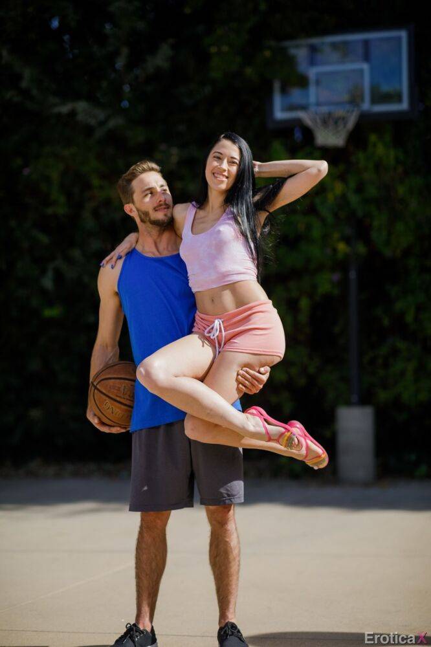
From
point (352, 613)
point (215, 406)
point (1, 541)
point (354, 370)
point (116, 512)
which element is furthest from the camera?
point (354, 370)

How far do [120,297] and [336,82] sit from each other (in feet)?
20.3

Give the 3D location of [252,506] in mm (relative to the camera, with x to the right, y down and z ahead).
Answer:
(323, 1619, 7137)

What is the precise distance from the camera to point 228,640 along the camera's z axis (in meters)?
3.33

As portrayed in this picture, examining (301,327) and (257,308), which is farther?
(301,327)

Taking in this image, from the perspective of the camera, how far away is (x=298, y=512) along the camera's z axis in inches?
271

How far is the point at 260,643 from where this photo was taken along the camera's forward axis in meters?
3.56

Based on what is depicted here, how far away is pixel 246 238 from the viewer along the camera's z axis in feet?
11.8

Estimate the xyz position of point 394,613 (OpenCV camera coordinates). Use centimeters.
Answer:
(86, 140, 390)

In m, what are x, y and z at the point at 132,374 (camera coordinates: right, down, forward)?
(-0.38, 0.24, 3.76)

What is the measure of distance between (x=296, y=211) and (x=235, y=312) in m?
5.50

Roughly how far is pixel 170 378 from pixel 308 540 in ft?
9.37

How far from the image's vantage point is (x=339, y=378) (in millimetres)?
9133

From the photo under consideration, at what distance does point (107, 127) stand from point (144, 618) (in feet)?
21.9

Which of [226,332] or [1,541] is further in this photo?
[1,541]

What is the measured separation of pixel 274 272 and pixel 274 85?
83.2 inches

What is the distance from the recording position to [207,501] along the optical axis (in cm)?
347

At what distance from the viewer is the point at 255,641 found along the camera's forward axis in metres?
3.59

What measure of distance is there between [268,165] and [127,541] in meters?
3.17

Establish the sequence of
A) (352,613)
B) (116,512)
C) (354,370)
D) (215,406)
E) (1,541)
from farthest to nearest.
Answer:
(354,370), (116,512), (1,541), (352,613), (215,406)

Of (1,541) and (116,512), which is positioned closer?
(1,541)

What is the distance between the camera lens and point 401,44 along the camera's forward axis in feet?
29.7

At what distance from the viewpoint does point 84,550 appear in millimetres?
5516
